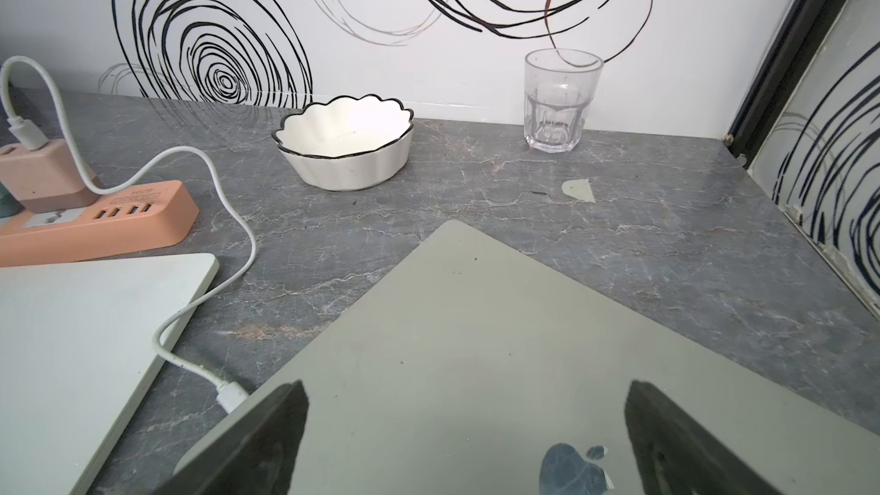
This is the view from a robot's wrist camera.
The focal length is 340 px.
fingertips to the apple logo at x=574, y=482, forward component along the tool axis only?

2.0cm

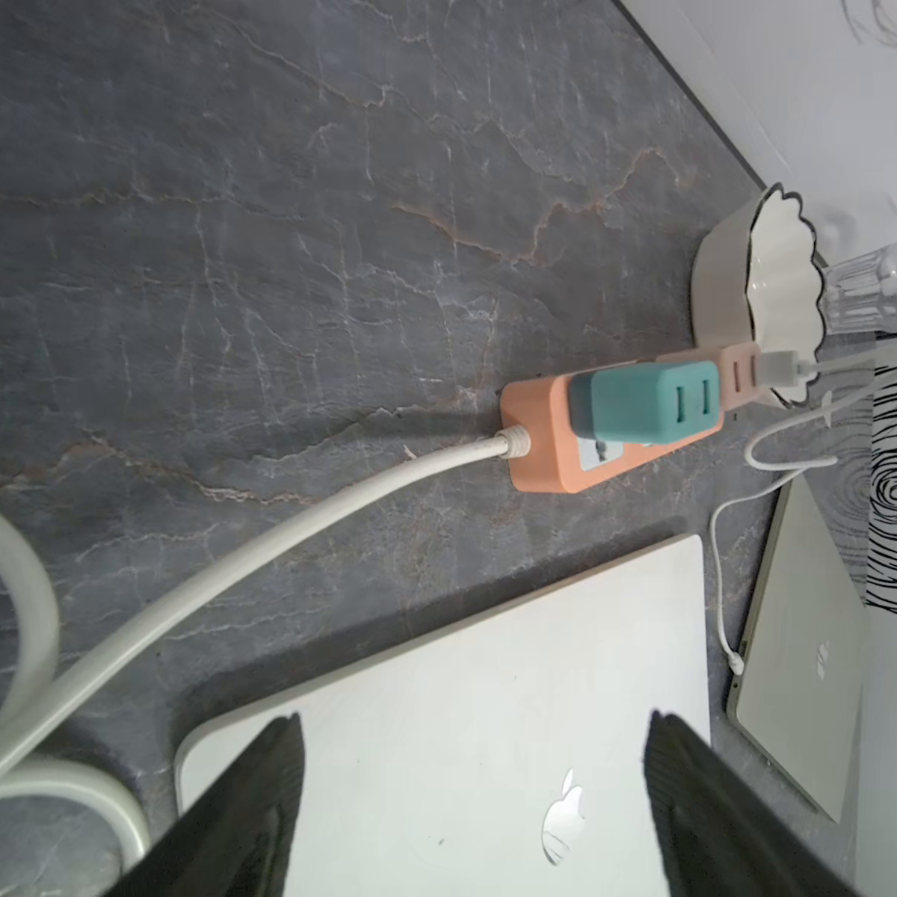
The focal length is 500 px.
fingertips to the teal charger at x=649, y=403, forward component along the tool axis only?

10.9cm

